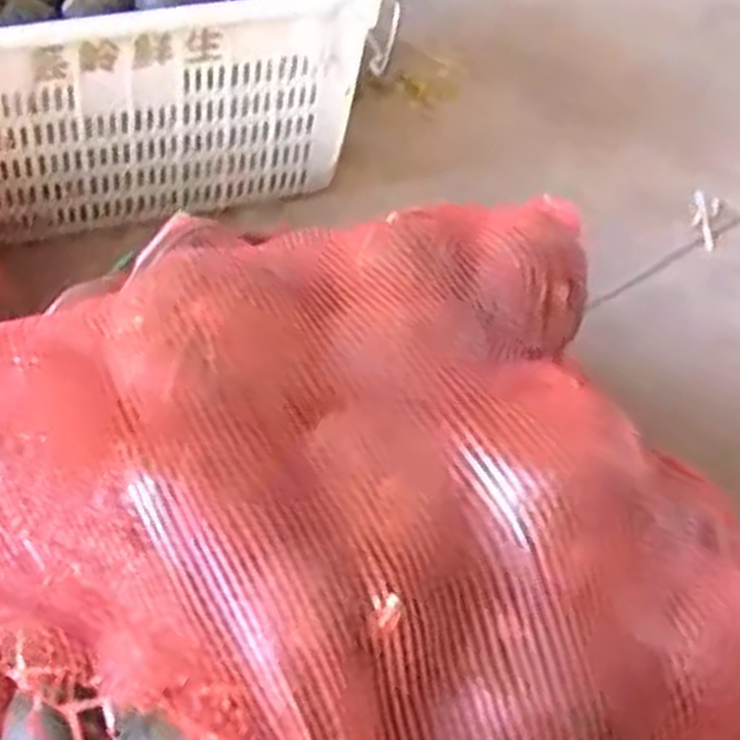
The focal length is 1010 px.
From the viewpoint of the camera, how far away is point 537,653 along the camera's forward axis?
1.595ft

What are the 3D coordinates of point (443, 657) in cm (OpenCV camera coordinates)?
(3.2, 13.1, 47.5)

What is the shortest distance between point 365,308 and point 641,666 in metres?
0.237

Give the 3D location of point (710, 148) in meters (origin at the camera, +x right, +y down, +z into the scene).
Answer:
(0.438, -0.289, 1.359)

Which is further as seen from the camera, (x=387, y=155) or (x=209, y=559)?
(x=387, y=155)

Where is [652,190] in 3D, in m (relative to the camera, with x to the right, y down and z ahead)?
(0.343, -0.222, 1.280)

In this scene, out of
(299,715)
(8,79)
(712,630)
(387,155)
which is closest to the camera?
(299,715)

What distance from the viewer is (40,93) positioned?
0.968 m

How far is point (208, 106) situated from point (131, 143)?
92 millimetres

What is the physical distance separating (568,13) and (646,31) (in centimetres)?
11.9

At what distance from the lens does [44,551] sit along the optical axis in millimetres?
471

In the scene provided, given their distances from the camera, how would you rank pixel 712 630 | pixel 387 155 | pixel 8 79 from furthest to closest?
1. pixel 387 155
2. pixel 8 79
3. pixel 712 630

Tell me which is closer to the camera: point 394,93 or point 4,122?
point 4,122

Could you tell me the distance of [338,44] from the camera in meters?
1.056

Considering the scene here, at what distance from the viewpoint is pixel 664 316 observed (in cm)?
118.5

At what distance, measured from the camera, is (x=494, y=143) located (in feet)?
4.383

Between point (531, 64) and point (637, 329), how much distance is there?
481 millimetres

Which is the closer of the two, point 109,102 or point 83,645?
point 83,645

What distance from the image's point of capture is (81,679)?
44.3 cm

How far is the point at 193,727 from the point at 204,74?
0.754 meters

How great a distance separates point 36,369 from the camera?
548 millimetres

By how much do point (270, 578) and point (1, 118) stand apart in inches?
27.30

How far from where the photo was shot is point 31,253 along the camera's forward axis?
1.120 m
